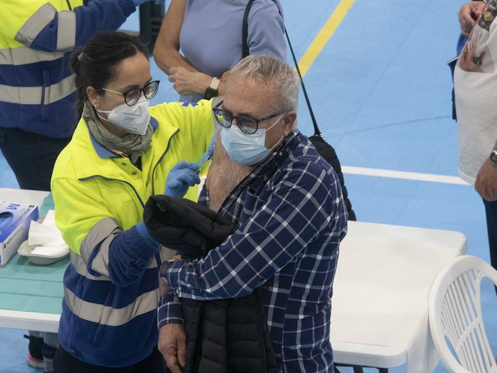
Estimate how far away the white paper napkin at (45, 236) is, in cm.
807.8
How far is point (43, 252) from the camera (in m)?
7.984
